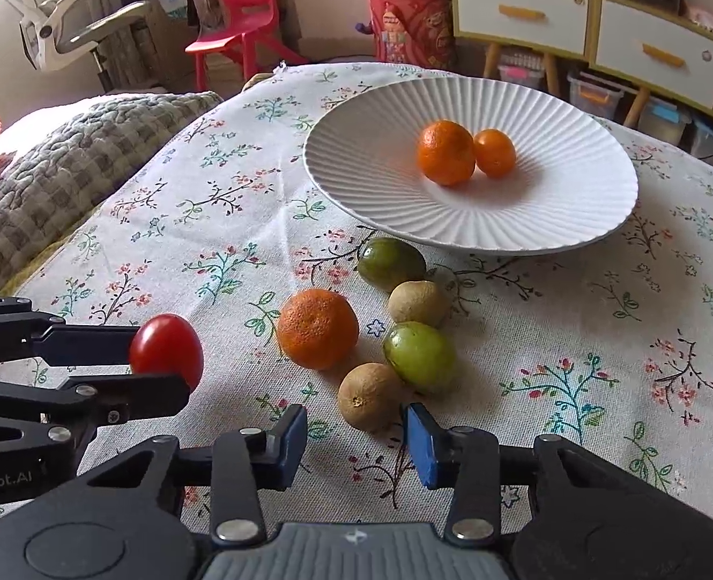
Which of the surface at [456, 59] and the surface at [312, 152] is the camera farther from? The surface at [456, 59]
The surface at [312, 152] is how far from the surface at [456, 59]? (Unit: centimeters) 116.2 centimetres
Range to the surface at [108, 112]? (Unit: centimeters) 35.3 centimetres
